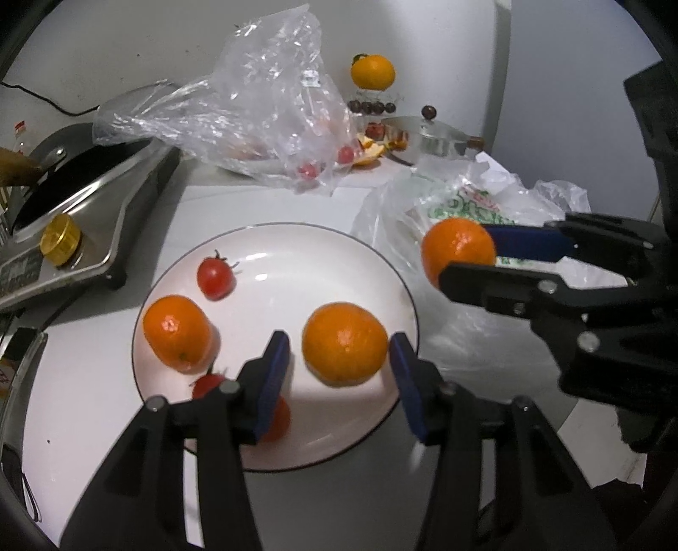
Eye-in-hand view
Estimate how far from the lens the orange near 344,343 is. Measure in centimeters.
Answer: 11 centimeters
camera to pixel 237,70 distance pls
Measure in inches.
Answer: 8 inches
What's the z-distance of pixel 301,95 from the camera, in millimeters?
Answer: 288 millimeters
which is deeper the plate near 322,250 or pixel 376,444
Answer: The plate near 322,250
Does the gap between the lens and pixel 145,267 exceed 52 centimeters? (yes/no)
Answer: No
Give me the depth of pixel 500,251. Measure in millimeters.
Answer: 122 millimeters
